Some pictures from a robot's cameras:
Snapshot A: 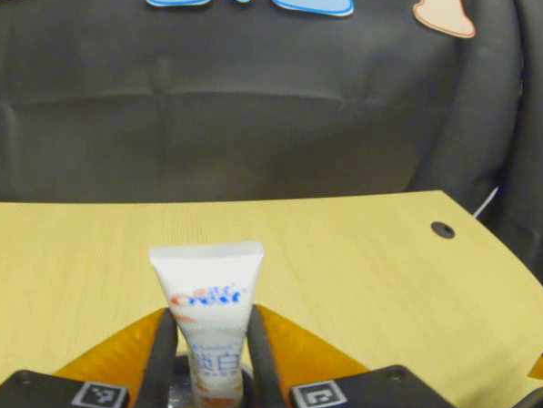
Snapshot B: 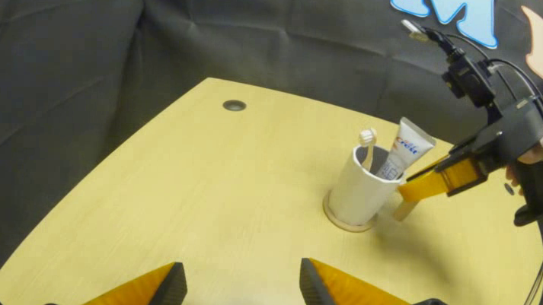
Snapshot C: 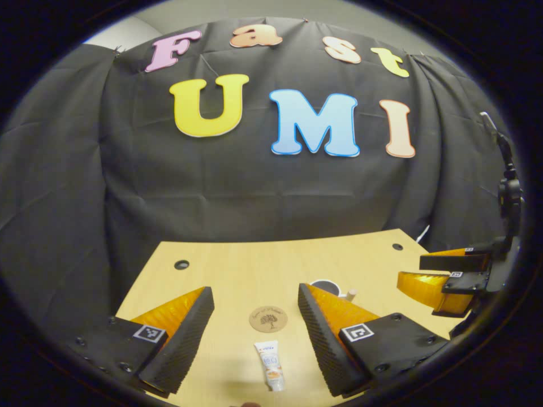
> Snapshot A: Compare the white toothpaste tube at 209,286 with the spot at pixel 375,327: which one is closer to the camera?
the white toothpaste tube at 209,286
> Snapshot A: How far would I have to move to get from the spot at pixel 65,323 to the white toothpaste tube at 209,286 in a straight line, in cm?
about 25.3 cm
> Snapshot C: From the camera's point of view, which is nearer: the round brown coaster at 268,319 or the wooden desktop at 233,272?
the round brown coaster
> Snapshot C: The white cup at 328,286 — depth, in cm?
about 40.9 cm
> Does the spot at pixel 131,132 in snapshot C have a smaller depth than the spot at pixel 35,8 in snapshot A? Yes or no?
no
